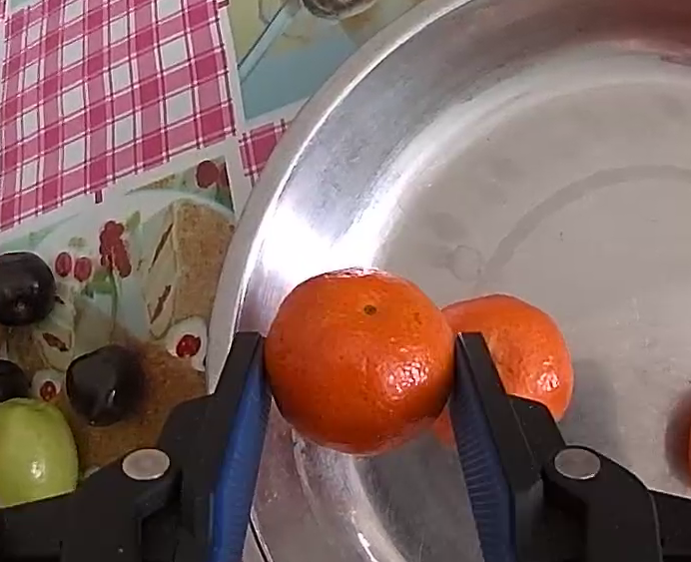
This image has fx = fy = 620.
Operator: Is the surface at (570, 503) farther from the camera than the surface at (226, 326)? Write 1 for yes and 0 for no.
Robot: 0
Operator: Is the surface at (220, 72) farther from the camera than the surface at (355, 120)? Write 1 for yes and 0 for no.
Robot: 1
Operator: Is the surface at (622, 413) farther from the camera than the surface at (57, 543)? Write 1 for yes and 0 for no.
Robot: 1
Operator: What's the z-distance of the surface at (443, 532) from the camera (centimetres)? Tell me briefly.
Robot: Maybe 16.2 cm.
